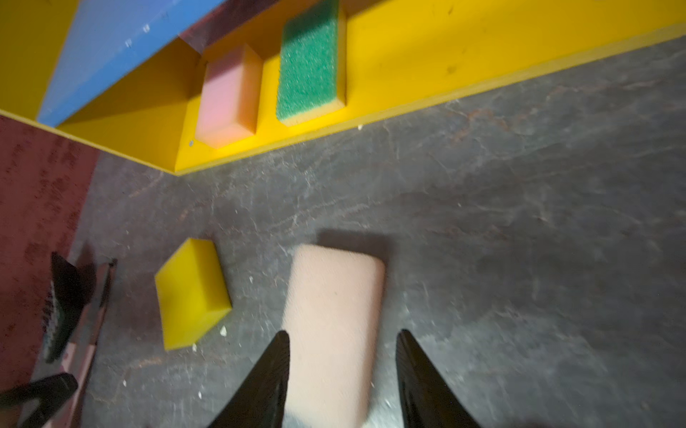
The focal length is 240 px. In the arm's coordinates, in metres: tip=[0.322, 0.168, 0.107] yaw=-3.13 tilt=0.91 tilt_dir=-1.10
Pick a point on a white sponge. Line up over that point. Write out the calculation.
White sponge: pixel (337, 280)
Going straight down, the gripper lands at: (401, 320)
Error right in the image: about -0.037 m
Error up in the image: about 0.026 m
Image right, in the arm's axes = (cos(yaw), sin(yaw)) = (cos(-3.13), sin(-3.13)) = (-1.000, -0.012)
Image up, in the arm's axes = (-sin(yaw), cos(yaw)) = (0.012, -1.000)
Move = error right * image right + error up * image up = -0.037 * (-1.000, -0.012) + 0.026 * (0.012, -1.000) = (0.037, -0.026) m
New position = tip + move = (0.322, 0.168) + (0.037, -0.026) = (0.359, 0.142) m
Length of the move = sqrt(0.037^2 + (-0.026)^2) = 0.045 m
Lined up before moving (within 0.02 m)? 0.045 >= 0.02, so no
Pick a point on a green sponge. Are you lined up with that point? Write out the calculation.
Green sponge: pixel (311, 95)
Going straight down, the gripper lands at: (401, 320)
Error right in the image: about -0.057 m
Error up in the image: about 0.181 m
Image right, in the arm's axes = (cos(yaw), sin(yaw)) = (cos(-3.13), sin(-3.13)) = (-1.000, -0.012)
Image up, in the arm's axes = (-sin(yaw), cos(yaw)) = (0.012, -1.000)
Move = error right * image right + error up * image up = -0.057 * (-1.000, -0.012) + 0.181 * (0.012, -1.000) = (0.059, -0.180) m
New position = tip + move = (0.322, 0.168) + (0.059, -0.180) = (0.381, -0.012) m
Length of the move = sqrt(0.059^2 + (-0.180)^2) = 0.189 m
Lined up (within 0.02 m)? 0.189 >= 0.02, so no
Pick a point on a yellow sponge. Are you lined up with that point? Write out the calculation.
Yellow sponge: pixel (189, 278)
Going straight down, the gripper lands at: (401, 320)
Error right in the image: about -0.209 m
Error up in the image: about 0.032 m
Image right, in the arm's axes = (cos(yaw), sin(yaw)) = (cos(-3.13), sin(-3.13)) = (-1.000, -0.012)
Image up, in the arm's axes = (-sin(yaw), cos(yaw)) = (0.012, -1.000)
Move = error right * image right + error up * image up = -0.209 * (-1.000, -0.012) + 0.032 * (0.012, -1.000) = (0.209, -0.029) m
New position = tip + move = (0.322, 0.168) + (0.209, -0.029) = (0.531, 0.139) m
Length of the move = sqrt(0.209^2 + (-0.029)^2) = 0.211 m
Lined up (within 0.02 m)? 0.211 >= 0.02, so no
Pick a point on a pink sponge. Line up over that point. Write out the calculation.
Pink sponge: pixel (229, 100)
Going straight down, the gripper lands at: (401, 320)
Error right in the image: about -0.157 m
Error up in the image: about 0.208 m
Image right, in the arm's axes = (cos(yaw), sin(yaw)) = (cos(-3.13), sin(-3.13)) = (-1.000, -0.012)
Image up, in the arm's axes = (-sin(yaw), cos(yaw)) = (0.012, -1.000)
Move = error right * image right + error up * image up = -0.157 * (-1.000, -0.012) + 0.208 * (0.012, -1.000) = (0.159, -0.206) m
New position = tip + move = (0.322, 0.168) + (0.159, -0.206) = (0.481, -0.038) m
Length of the move = sqrt(0.159^2 + (-0.206)^2) = 0.260 m
Lined up before moving (within 0.02 m)? 0.260 >= 0.02, so no
